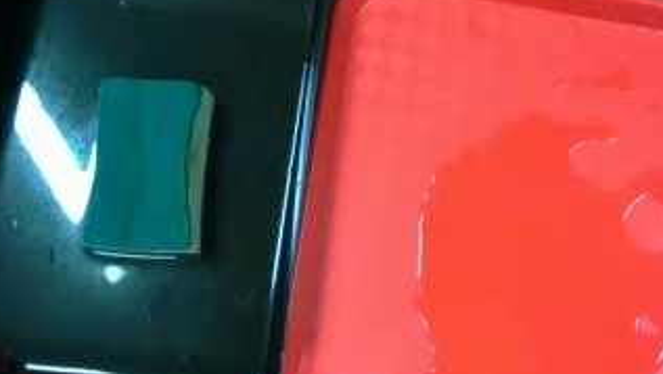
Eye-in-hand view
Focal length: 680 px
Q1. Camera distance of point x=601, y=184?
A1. Around 39.4 centimetres

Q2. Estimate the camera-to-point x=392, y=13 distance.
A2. Around 40.2 centimetres

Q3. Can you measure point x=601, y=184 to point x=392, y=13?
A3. Around 16.1 centimetres

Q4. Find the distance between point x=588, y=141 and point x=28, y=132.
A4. Around 32.3 centimetres

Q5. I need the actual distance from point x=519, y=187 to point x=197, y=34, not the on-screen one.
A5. Around 20.8 centimetres

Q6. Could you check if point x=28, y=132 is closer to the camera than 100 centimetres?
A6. Yes

